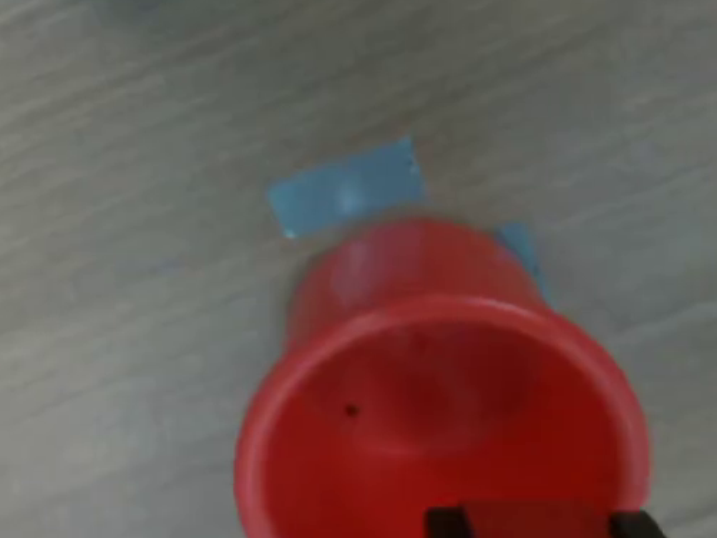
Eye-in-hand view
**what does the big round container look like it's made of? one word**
Plastic

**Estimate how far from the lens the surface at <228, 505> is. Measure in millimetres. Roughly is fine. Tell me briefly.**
The surface at <228, 505> sits about 293 millimetres away.

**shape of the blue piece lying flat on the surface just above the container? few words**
Roughly a rectangular strip

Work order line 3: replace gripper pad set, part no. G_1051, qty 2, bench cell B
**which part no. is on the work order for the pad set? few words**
G_1051

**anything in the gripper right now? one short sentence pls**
The gripper is holding a red block-like object between its black fingers.

